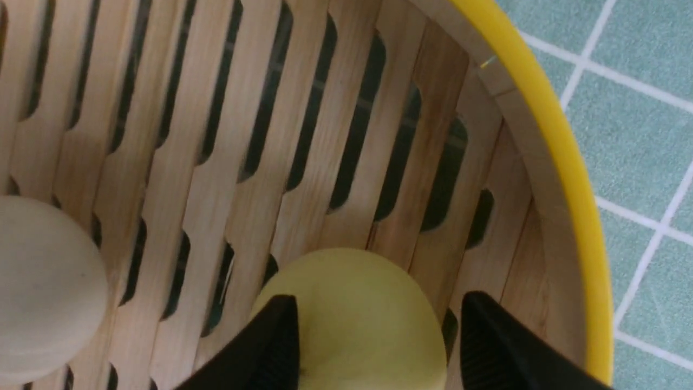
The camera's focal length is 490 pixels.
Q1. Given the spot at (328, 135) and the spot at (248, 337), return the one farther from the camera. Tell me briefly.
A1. The spot at (328, 135) is deeper.

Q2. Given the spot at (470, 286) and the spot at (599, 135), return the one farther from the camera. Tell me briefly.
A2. The spot at (599, 135) is deeper.

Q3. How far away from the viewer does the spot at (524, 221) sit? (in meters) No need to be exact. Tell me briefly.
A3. Somewhere near 0.14 m.

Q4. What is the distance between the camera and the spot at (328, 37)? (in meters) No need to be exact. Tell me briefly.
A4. Around 0.15 m.

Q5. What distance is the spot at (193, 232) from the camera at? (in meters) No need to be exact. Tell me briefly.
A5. It's about 0.16 m away.

